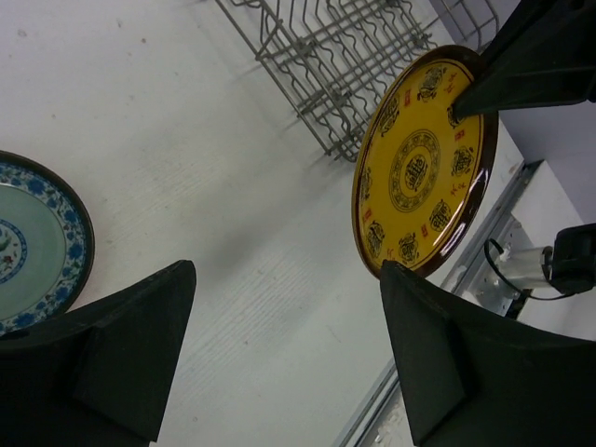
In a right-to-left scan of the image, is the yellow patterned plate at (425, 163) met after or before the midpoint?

before

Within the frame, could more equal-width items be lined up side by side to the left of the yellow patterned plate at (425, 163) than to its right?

yes

